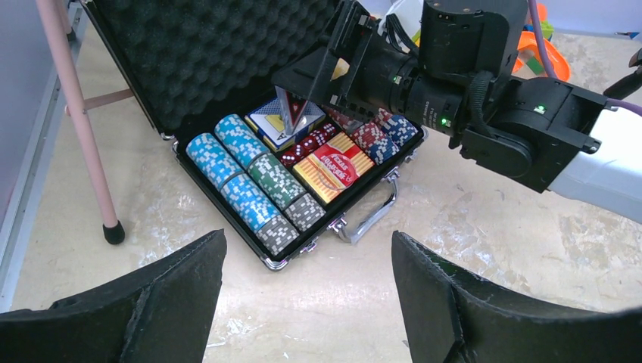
Give me the range from the camera to the blue card deck at 266,121.
[A] 439 millimetres [B] 946 millimetres
[A]
Which of these two is further from the camera: the spot at 368,213, the spot at 529,150?
[A] the spot at 529,150 [B] the spot at 368,213
[B]
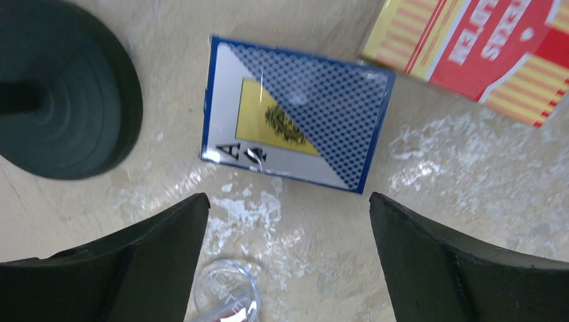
Give me the range from the camera to the blue card deck at 295,131.
[A] 148 millimetres [B] 36 millimetres [C] 303 millimetres [D] 73 millimetres
[A]
Which of these two is further from the camera: the spot at 102,264, the spot at 355,169?
[A] the spot at 102,264 [B] the spot at 355,169
[B]
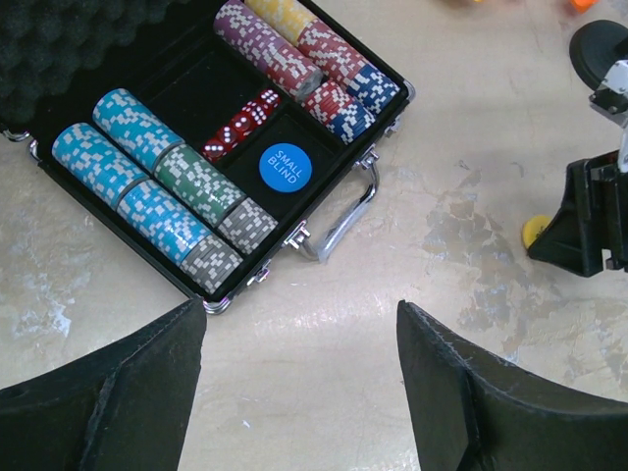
Give me the range from the camera to the spot at 498,148.
[A] 470 millimetres [B] 316 millimetres
[A]
Which of these two is further from the camera: the blue disc at 284,167, the spot at 198,418?
[A] the spot at 198,418 [B] the blue disc at 284,167
[B]
